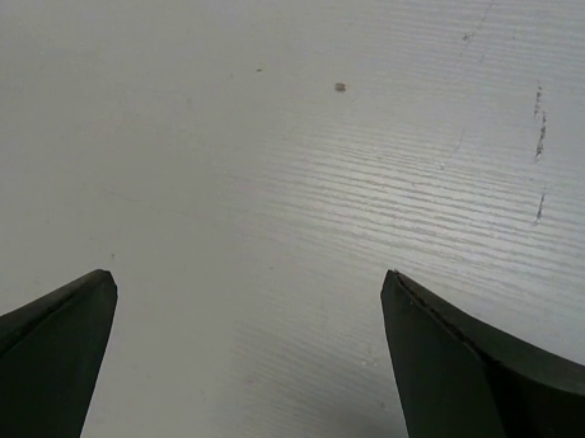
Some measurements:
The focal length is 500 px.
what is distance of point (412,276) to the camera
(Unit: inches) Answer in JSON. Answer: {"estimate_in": 10.6}
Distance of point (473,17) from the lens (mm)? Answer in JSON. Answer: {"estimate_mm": 277}
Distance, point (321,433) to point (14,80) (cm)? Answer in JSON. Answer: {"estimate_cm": 35.6}
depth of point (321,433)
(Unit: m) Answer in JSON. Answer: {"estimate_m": 0.272}
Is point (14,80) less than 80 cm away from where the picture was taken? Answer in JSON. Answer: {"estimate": true}
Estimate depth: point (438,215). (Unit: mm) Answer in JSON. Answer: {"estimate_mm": 268}
